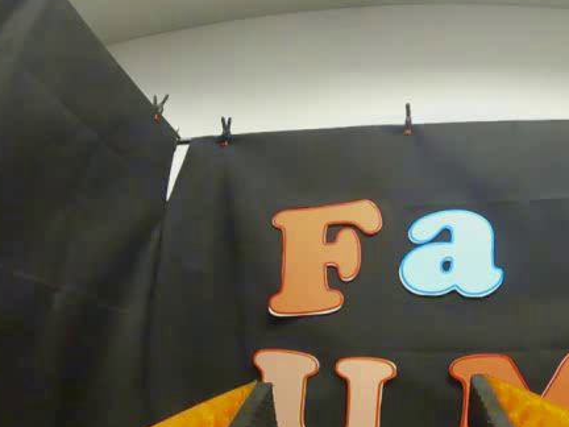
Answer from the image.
Of the spot at (x=219, y=345) and the spot at (x=490, y=409), is the latter farther from the camera? Reply YES or NO.

NO

whats closer to the camera the spot at (x=239, y=407) or the spot at (x=411, y=208)

the spot at (x=239, y=407)

how far between the spot at (x=182, y=186) and the spot at (x=239, y=407)

112.2 centimeters

Could you check which is nearer to the camera, the spot at (x=182, y=186) or the spot at (x=257, y=227)?

the spot at (x=257, y=227)

How far is the spot at (x=257, y=227) away from the spot at (x=490, y=409)?

94.5 centimeters

Give an estimate of the distance between the spot at (x=219, y=345) and the spot at (x=128, y=281).

30.0 centimeters

Depth estimate for the spot at (x=128, y=281), please.

102.0 centimeters

